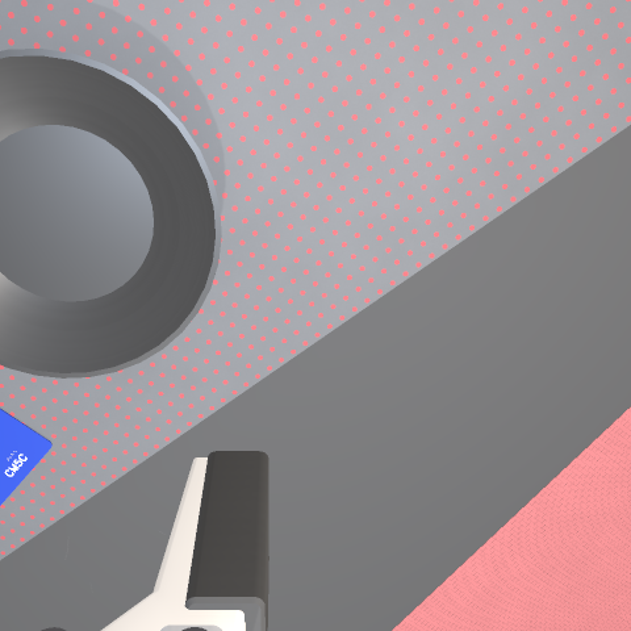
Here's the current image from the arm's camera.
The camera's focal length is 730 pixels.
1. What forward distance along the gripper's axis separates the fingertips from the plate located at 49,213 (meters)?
around 0.269 m
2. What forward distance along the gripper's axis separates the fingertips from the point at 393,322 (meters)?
around 0.276 m
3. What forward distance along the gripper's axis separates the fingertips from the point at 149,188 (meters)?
around 0.270 m
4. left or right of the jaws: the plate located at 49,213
left
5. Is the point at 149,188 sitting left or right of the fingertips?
left
